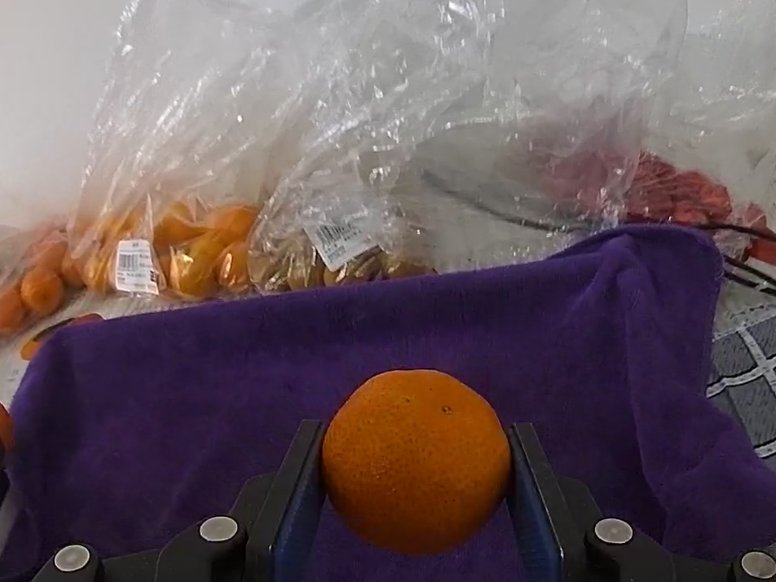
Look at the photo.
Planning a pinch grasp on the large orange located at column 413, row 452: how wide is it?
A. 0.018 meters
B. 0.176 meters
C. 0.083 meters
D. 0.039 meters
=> D
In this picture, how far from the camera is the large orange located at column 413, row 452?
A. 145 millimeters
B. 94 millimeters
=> B
